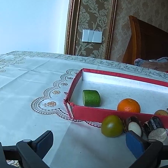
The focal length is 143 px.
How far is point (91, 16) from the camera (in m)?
0.912
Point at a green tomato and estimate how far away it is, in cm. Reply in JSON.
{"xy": [112, 126], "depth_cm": 20.4}
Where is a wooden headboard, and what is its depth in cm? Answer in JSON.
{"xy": [154, 42], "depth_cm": 140.0}
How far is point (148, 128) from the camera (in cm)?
21.4
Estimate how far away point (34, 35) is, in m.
0.808
